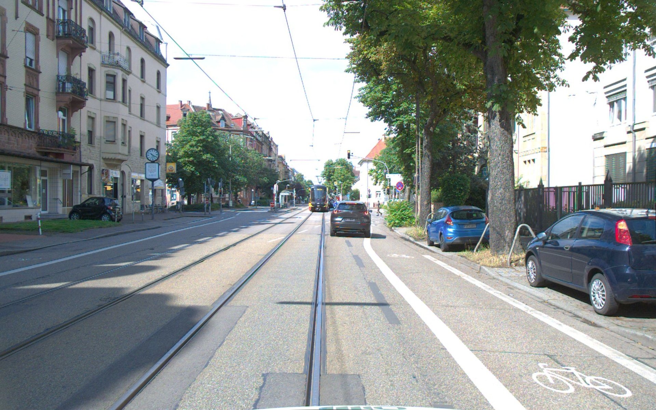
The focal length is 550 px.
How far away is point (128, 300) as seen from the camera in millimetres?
8470

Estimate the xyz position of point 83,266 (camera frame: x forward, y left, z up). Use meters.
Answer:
(12.99, 5.89, -1.45)

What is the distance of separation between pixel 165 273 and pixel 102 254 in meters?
5.10

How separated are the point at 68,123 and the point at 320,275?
31.7 meters

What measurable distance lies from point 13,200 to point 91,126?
315 inches

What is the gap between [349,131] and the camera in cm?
6015

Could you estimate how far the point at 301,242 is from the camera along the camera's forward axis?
799 inches

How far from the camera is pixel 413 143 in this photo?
3403 centimetres

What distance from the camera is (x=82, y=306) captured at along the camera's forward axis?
26.0 feet

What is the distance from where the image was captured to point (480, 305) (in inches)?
345

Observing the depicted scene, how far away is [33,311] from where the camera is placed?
7566mm

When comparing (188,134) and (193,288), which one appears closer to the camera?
(193,288)

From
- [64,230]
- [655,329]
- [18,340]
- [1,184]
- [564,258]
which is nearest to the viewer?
[18,340]

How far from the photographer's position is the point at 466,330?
6822 mm

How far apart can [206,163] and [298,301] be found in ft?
233

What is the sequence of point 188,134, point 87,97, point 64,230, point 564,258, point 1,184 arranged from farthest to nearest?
point 188,134 > point 87,97 > point 1,184 > point 64,230 > point 564,258

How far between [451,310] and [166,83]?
5711 cm

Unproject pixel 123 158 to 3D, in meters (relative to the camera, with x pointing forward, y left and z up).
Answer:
(43.95, 16.73, 3.30)

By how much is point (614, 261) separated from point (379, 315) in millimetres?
3560

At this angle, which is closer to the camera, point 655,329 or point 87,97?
point 655,329

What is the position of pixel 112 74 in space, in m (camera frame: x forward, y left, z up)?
(42.72, 17.12, 9.37)

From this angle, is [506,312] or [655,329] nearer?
[655,329]

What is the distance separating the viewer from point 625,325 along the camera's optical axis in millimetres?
7354
